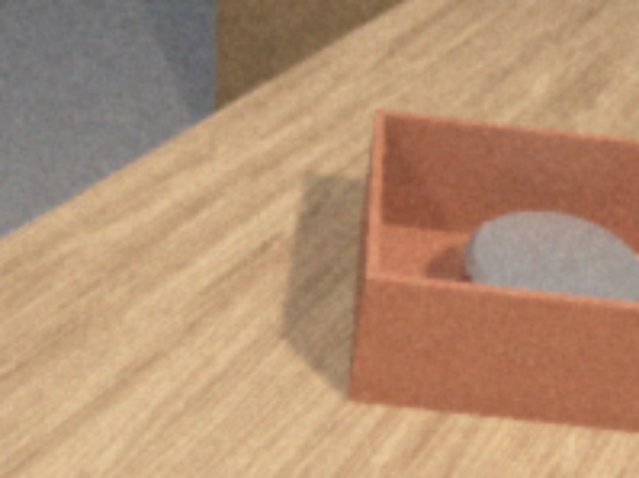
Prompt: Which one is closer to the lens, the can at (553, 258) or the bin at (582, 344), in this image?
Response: The bin, I think.

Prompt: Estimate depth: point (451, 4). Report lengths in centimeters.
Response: 74.6 centimeters, roughly.

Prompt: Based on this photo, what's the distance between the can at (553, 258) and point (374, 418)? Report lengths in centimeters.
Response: Looks like 11.2 centimeters.

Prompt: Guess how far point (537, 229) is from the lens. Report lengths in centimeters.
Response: It's about 44.0 centimeters away.

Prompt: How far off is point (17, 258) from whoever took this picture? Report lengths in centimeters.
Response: Depth: 45.1 centimeters.

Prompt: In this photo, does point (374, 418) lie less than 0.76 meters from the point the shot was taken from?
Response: yes

